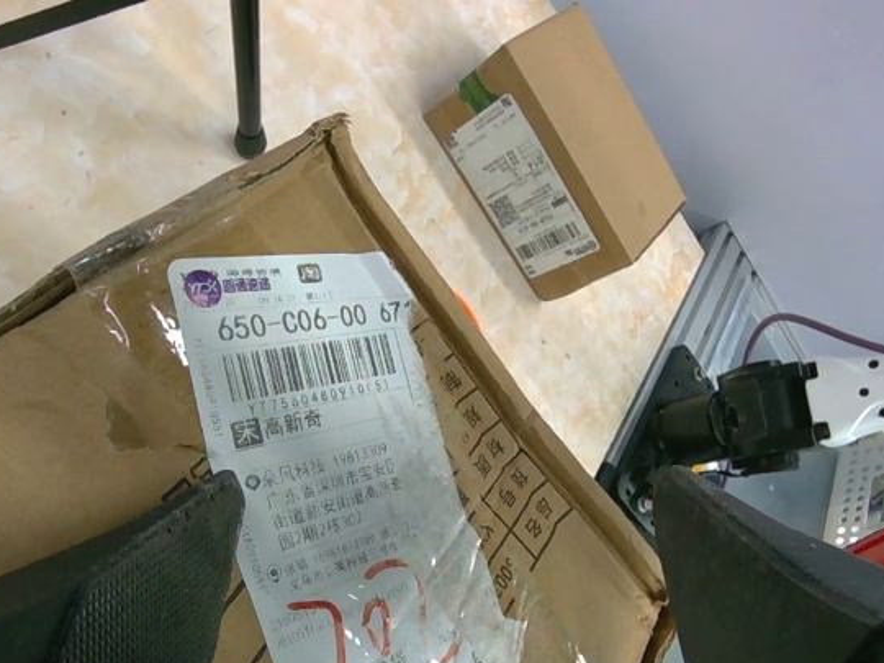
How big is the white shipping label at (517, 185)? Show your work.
Actual size ≈ 12.8 cm
Edge pixels: (476, 117), (565, 264)
Size in pixels = √((565 - 476)² + (264 - 117)²) = 172 px
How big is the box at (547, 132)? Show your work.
Actual size ≈ 17.5 cm
Edge pixels: (496, 52), (630, 263)
Size in pixels = √((630 - 496)² + (263 - 52)²) = 250 px
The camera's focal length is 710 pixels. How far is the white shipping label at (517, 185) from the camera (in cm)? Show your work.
Depth = focal length × actual size / size in pixels = 710 × 12.8 / 172 = 52.8 cm
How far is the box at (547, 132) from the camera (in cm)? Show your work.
Depth = focal length × actual size / size in pixels = 710 × 17.5 / 250 = 49.7 cm
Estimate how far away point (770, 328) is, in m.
0.854
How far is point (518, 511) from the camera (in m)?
0.204
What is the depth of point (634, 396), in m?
0.654
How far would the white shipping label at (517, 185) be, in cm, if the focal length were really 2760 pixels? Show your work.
Depth = focal length × actual size / size in pixels = 2760 × 12.8 / 172 = 205.4 cm
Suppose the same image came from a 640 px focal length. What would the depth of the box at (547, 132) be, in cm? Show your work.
Depth = focal length × actual size / size in pixels = 640 × 17.5 / 250 = 44.8 cm
